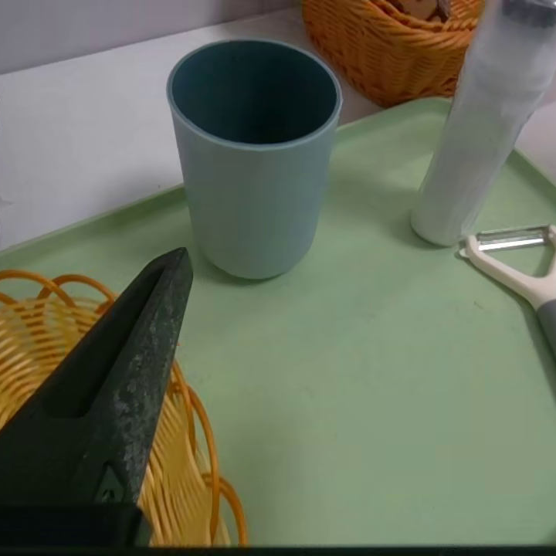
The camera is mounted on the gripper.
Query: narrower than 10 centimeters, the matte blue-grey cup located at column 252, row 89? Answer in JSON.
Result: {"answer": true}
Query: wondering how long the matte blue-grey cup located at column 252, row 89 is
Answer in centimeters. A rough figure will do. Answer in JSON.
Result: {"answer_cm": 11}
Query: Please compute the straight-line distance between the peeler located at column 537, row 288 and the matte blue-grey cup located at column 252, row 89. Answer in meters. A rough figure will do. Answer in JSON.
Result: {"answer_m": 0.19}
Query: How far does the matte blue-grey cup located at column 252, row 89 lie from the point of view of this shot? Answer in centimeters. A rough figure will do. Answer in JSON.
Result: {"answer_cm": 24}
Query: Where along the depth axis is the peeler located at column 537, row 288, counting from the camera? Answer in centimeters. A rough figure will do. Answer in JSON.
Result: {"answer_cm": 29}
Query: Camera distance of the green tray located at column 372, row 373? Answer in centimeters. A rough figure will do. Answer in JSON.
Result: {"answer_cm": 26}
